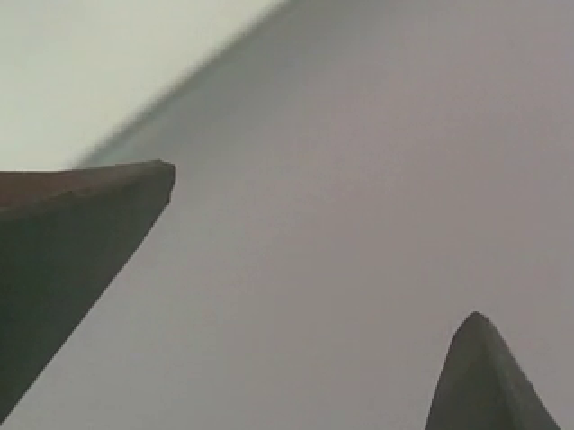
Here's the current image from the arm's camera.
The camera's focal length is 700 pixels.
The surface at (x=188, y=27) appears at a camera distance of 0.585 m.
Seen from the camera, the surface at (x=224, y=27) lies at a depth of 0.615 m.
The depth of the surface at (x=188, y=51) is 0.589 m.
The surface at (x=63, y=101) appears at a camera distance of 0.508 m.
The camera is separated from the surface at (x=53, y=85) by 0.498 m.
The depth of the surface at (x=146, y=105) is 0.566 m.
In this image, the depth of the surface at (x=179, y=218) is roughly 0.594 m.
